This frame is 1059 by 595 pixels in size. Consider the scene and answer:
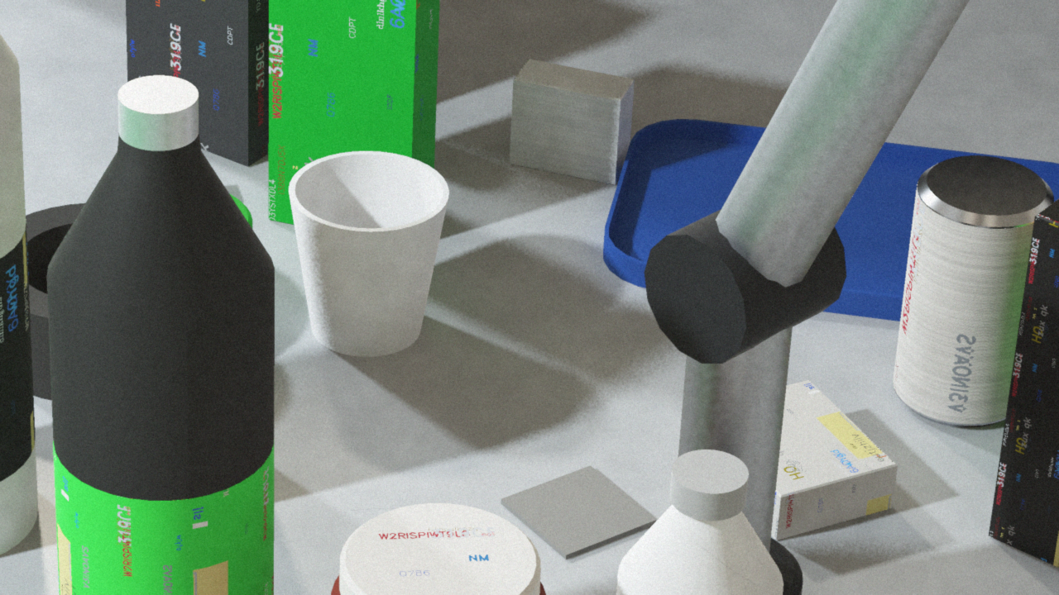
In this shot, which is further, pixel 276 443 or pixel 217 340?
pixel 276 443

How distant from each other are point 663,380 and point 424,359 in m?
0.12

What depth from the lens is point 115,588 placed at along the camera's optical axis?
130.9 cm

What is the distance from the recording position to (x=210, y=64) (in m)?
1.80

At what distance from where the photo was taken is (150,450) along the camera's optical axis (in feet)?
4.17

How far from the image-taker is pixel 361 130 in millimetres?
1723

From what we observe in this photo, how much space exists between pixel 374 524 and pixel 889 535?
0.35 metres

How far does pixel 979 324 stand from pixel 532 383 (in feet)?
0.74

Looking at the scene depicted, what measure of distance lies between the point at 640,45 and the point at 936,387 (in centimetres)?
41.7

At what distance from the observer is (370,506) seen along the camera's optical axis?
1.55 meters

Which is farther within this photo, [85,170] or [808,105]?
[85,170]

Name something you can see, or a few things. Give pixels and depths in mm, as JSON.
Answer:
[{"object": "cup", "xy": [367, 247], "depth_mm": 1614}, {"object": "bottle", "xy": [162, 370], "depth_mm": 1251}]

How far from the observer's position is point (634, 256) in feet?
5.74

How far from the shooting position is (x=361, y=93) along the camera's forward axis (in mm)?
1711

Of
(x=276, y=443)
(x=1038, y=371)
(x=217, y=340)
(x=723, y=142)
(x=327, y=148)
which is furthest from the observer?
(x=723, y=142)

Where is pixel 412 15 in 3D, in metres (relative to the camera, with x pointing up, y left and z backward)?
(0.144, 0.060, -1.678)

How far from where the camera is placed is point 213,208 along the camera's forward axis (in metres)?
1.25

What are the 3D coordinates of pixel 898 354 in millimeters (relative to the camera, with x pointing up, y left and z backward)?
(-28, -183, -1636)
